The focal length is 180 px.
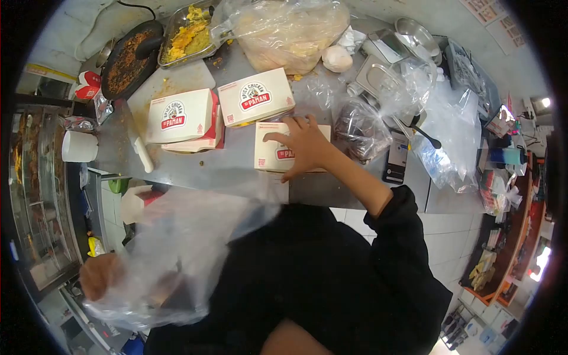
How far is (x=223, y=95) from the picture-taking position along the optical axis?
1.308ft

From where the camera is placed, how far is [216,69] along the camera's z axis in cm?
44.9

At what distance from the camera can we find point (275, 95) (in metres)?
0.393

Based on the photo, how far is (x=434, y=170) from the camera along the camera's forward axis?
17.54 inches

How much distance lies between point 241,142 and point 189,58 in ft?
1.030

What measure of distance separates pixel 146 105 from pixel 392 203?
0.739 meters

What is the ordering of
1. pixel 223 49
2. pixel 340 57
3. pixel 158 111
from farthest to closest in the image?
1. pixel 223 49
2. pixel 340 57
3. pixel 158 111

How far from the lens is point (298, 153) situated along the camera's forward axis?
1.240 feet

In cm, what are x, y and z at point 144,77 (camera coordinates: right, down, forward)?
(-49.1, -35.4, 43.6)

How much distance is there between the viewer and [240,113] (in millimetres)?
399

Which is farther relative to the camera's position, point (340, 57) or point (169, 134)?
point (340, 57)

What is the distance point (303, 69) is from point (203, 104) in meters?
0.274

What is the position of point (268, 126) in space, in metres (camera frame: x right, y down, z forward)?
(-0.030, -0.115, 0.405)

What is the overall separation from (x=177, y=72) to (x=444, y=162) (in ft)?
3.023

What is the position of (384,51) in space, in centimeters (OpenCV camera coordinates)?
(30.6, -37.7, 38.3)

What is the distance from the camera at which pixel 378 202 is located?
0.302 metres

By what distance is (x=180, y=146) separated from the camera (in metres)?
0.408

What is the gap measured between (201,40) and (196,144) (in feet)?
1.244

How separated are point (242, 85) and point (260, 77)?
49 millimetres

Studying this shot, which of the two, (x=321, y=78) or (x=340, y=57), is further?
(x=321, y=78)

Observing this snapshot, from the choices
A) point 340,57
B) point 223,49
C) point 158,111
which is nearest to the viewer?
point 158,111

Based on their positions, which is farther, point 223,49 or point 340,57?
point 223,49

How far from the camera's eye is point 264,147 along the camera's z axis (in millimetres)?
407
